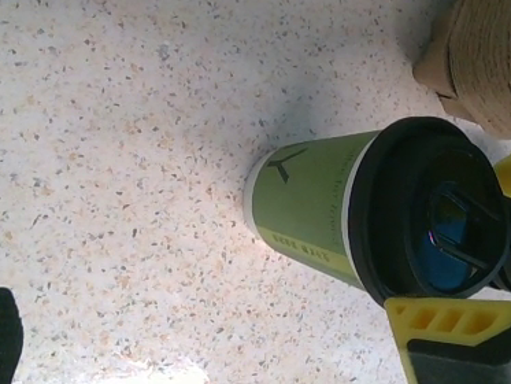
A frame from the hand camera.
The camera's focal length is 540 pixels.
Suppose the cup at (x=303, y=213) stays put and the lid at (x=433, y=226) is blown away from it. Would the lid at (x=433, y=226) drift to the right in the photo? yes
If the arm picks up objects in order from the right of the image to the left, which does it grab first, the cup at (x=303, y=213) or the lid at (x=433, y=226)? the lid
